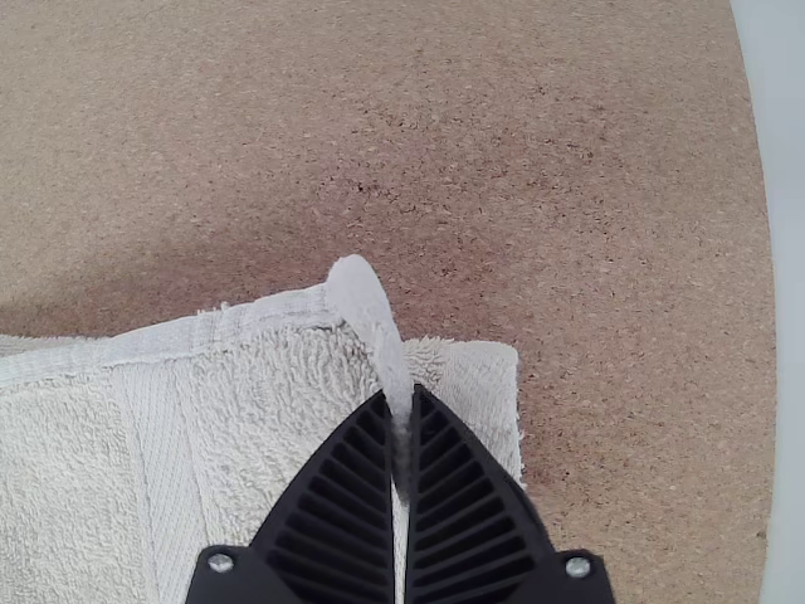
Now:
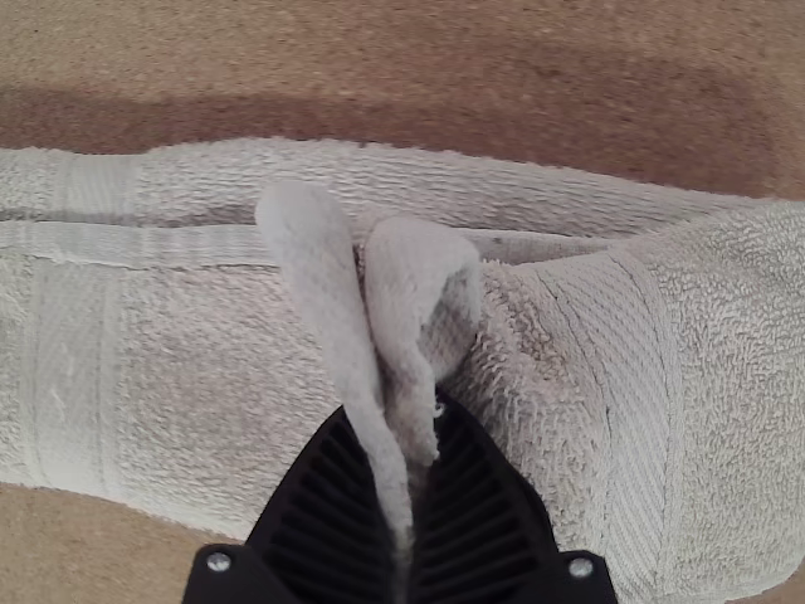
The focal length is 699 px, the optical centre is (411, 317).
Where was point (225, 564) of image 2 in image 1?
on the gripper
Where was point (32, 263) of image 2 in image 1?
out of view
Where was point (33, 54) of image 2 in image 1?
out of view
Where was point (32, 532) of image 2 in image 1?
out of view
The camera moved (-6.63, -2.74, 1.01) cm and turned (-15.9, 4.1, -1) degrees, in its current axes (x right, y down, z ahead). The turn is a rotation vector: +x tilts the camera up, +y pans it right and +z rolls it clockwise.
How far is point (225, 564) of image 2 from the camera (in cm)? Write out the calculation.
Match in image 1: it moves with the camera, so can't triangulate
Depth ≈ 9.2 cm
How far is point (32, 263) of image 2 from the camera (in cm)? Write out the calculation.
Match in image 1: out of view, so can't triangulate
Depth ≈ 16.4 cm
